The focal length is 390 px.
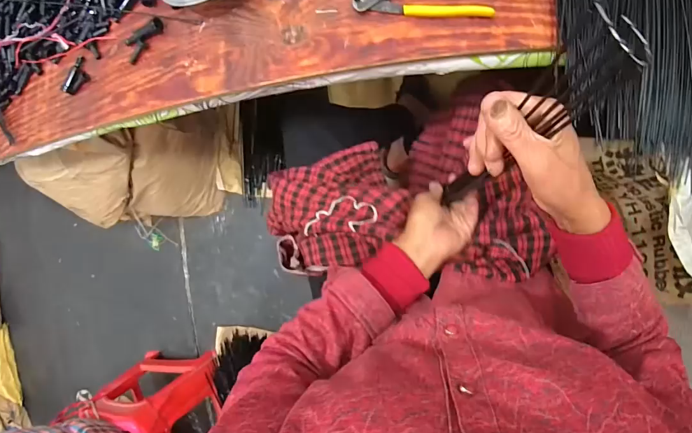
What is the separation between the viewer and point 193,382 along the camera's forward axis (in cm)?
108.9

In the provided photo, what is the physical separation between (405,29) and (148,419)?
3.646 feet

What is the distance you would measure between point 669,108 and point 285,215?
1.882 feet

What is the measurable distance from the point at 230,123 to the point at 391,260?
99.2 cm

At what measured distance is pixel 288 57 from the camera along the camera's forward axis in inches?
17.29

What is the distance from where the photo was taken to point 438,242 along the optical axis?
1.477ft

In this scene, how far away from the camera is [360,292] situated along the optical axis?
412mm

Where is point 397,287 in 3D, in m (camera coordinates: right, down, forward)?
(0.055, 0.078, 0.422)

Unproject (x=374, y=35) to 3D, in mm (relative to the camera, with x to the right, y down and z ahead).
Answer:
(32, -209, 419)

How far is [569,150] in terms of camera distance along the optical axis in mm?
247

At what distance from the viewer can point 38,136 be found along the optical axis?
1.815ft

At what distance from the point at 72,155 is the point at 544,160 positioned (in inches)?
39.22

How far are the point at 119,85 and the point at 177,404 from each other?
0.896 m

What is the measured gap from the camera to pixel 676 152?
0.351 meters

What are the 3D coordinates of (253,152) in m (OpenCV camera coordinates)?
(-0.309, -0.208, 1.270)

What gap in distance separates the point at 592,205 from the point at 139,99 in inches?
21.53

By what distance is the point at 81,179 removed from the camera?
86.4 centimetres

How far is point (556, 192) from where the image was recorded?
0.251 m
